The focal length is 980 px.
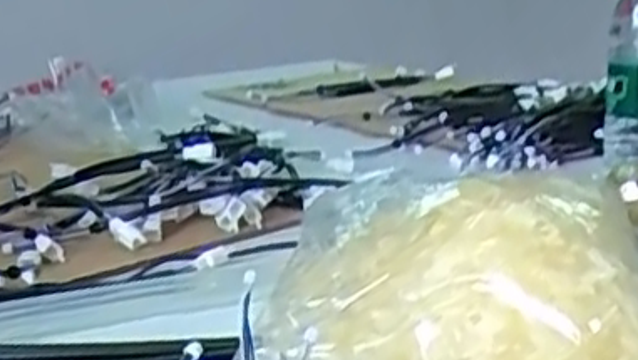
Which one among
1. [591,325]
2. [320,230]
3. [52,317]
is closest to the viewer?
[591,325]

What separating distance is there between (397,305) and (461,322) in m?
0.042

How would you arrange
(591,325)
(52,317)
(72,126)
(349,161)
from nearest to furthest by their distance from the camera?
(591,325), (52,317), (349,161), (72,126)

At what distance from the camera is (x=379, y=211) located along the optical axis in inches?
26.12

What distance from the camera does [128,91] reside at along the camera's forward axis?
1.323m

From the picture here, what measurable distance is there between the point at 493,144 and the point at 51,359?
66.3cm

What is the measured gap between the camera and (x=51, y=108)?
1344mm

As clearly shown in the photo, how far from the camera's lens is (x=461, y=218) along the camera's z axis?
635 millimetres

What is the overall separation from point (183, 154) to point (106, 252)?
0.569 ft

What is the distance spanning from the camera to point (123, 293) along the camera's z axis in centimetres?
73.1

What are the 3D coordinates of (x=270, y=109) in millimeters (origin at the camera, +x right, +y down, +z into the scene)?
(-82, -118, 1659)

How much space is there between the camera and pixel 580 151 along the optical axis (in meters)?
1.170

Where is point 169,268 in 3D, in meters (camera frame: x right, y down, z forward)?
(-0.120, 0.072, 0.787)

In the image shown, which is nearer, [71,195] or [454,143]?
[71,195]

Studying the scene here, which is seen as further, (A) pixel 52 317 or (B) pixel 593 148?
(B) pixel 593 148

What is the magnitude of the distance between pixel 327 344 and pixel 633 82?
1.893 ft

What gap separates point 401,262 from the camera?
633mm

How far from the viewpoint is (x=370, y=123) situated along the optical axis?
143.1 centimetres

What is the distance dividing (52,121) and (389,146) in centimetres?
46.6

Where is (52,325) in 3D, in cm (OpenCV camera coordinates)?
(-18.6, 10.2, 67.4)

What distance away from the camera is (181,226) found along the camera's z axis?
886mm

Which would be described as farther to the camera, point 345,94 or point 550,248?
point 345,94

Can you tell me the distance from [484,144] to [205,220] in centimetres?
40.0
